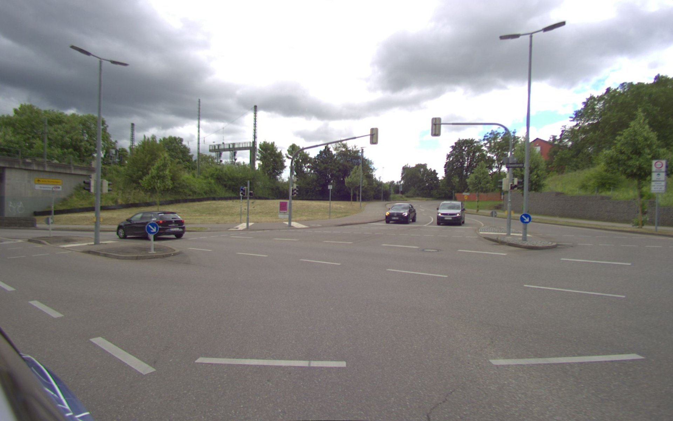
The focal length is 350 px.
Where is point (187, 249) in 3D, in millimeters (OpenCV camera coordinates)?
(-5801, 1592, 14122)

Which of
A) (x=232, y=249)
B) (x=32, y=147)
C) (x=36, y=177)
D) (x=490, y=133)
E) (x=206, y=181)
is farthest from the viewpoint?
(x=490, y=133)

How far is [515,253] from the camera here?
35.7 ft

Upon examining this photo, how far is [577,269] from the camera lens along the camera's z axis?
8059 millimetres

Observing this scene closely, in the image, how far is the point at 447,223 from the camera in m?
25.8

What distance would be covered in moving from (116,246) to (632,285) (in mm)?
18014

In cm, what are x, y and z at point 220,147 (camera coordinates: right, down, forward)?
(-2383, -1292, 7522)

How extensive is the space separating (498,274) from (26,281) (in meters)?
10.8

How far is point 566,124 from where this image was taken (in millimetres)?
64633

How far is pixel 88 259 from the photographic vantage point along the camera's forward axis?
38.7 ft

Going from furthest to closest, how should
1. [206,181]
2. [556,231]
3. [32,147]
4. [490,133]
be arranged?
[490,133]
[32,147]
[206,181]
[556,231]

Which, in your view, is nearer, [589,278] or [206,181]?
[589,278]

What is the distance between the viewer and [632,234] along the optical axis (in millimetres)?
17689

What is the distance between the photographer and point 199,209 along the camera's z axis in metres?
39.4

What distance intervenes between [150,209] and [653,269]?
135 feet

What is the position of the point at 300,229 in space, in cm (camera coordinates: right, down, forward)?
(-216, 136, 2450)

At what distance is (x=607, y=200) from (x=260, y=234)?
102 feet

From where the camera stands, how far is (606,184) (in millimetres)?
36194

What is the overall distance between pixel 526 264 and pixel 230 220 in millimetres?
25269

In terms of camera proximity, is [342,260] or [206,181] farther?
[206,181]

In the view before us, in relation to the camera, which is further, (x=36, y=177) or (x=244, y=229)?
(x=36, y=177)

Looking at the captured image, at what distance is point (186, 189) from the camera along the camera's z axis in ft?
150

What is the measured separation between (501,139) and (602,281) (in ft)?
233
